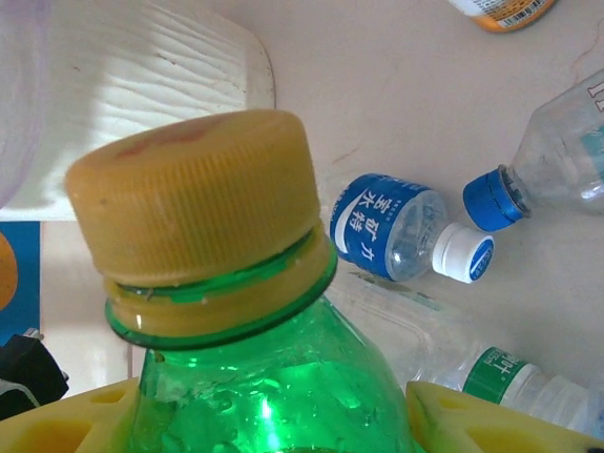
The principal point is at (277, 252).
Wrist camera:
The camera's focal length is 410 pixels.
Along the camera axes (x right, y down, z forward), how far is the green label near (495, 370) from the camera in each direction? Give signed values in centimeters.
=> 11.2, 6.1, 21.0
